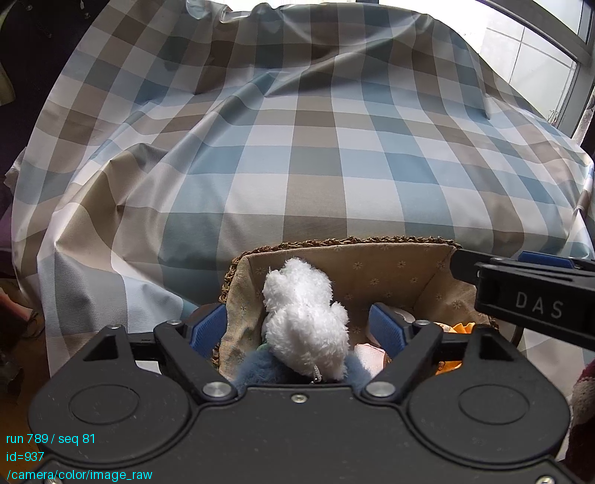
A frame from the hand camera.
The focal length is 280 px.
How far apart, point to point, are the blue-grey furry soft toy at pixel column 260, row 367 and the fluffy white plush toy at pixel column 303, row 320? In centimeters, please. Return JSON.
{"value_cm": 4.7}

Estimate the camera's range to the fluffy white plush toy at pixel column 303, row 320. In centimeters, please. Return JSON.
{"value_cm": 15.7}

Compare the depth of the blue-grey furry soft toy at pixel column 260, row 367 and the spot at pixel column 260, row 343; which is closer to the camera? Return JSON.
{"value": "blue-grey furry soft toy at pixel column 260, row 367"}

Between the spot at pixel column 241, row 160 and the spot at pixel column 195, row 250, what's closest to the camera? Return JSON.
{"value": "spot at pixel column 195, row 250"}

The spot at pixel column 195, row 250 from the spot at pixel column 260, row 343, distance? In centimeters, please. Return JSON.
{"value_cm": 10.9}

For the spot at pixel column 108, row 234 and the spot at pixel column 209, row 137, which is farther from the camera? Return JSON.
{"value": "spot at pixel column 209, row 137"}

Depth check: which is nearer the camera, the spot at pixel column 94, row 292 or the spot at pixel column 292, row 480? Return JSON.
{"value": "spot at pixel column 292, row 480"}

